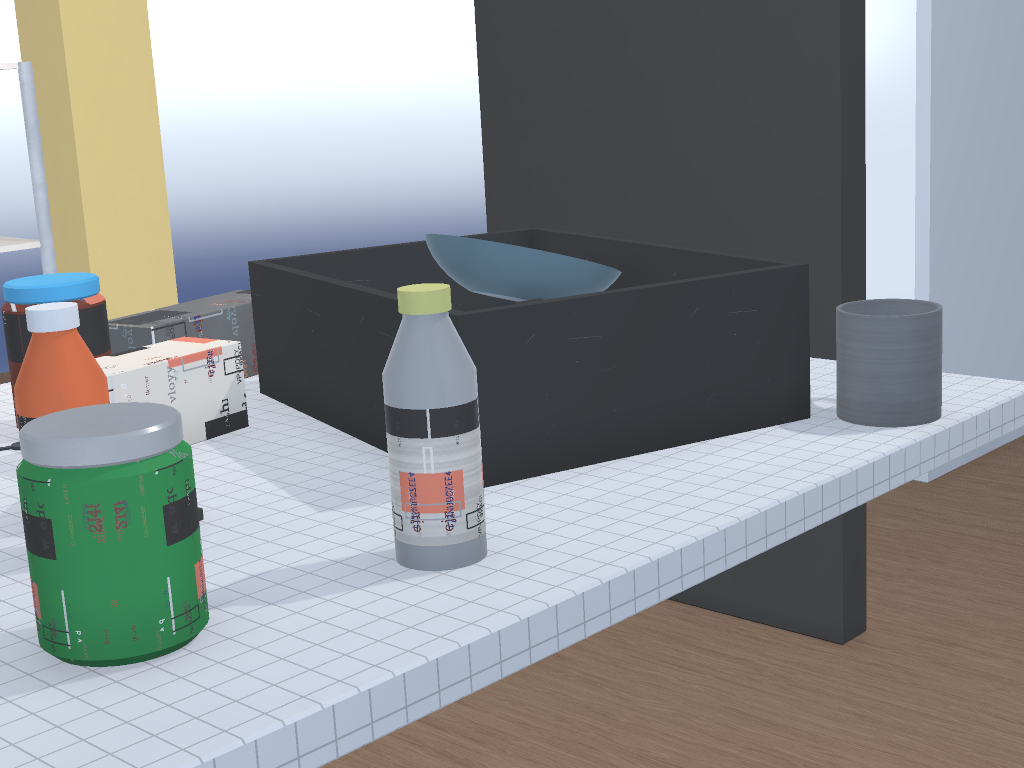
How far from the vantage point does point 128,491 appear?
70.3cm

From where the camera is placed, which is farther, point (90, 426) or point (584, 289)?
point (584, 289)

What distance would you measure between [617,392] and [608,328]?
47 millimetres

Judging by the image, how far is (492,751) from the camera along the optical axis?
2.334 m

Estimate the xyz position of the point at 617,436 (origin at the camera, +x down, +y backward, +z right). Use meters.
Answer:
(0.037, -1.041, 0.075)

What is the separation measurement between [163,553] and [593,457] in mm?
390

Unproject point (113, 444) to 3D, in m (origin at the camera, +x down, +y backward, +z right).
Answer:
(0.029, -0.699, -0.190)

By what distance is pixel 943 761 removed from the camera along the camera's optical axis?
2.221 meters

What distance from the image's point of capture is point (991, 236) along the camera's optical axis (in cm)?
371.4

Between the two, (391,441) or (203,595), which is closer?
(203,595)

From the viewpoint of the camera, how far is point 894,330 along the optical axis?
42.25 inches

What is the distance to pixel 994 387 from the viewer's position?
3.920 feet

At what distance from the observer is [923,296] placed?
11.545ft

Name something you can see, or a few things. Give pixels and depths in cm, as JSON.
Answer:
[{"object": "mug", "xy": [889, 362], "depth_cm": 107.9}, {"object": "jar", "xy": [112, 533], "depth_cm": 70.4}]

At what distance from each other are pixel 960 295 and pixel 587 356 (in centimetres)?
282.3

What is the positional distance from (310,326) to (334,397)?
66 millimetres

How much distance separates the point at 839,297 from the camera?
2.529 meters
